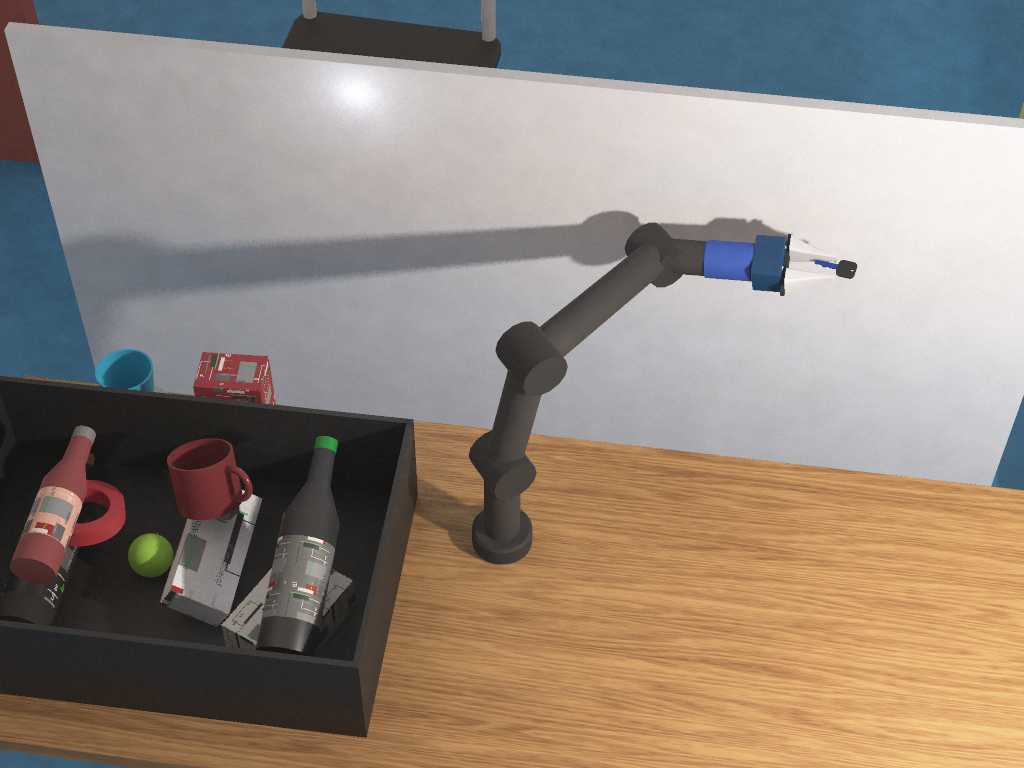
<question>Tell me the distance from the viewpoint to the key @ 841,268.
Options: 4.34 meters | 2.36 meters | 1.28 meters</question>
<answer>2.36 meters</answer>
<question>Tell me the distance from the viewpoint to the box @ 210,564.
Options: 1.43 meters | 0.90 meters | 0.56 meters | 2.29 meters</question>
<answer>2.29 meters</answer>
<question>Tell me the distance from the viewpoint to the bottle @ 54,513.
Options: 0.57 meters | 1.12 meters | 0.29 meters | 2.20 meters</question>
<answer>2.20 meters</answer>
<question>Tell me the distance from the viewpoint to the mug @ 207,479.
Options: 2.25 meters | 3.48 meters | 5.38 meters | 1.45 meters</question>
<answer>2.25 meters</answer>
<question>Tell me the distance from the viewpoint to the spot at 136,577.
Options: 2.35 meters | 1.10 meters | 5.01 meters | 10.70 meters</question>
<answer>2.35 meters</answer>
<question>Tell me the distance from the viewpoint to the spot at 802,744.
Options: 3.50 meters | 2.19 meters | 5.60 meters | 1.37 meters</question>
<answer>2.19 meters</answer>
<question>Give me the range from the camera to the spot at 396,451.
Options: 4.74 meters | 2.37 meters | 9.50 meters</question>
<answer>2.37 meters</answer>
<question>How far back from the lens is the spot at 448,730?
Options: 7.38 meters | 13.52 meters | 2.20 meters | 4.02 meters</question>
<answer>2.20 meters</answer>
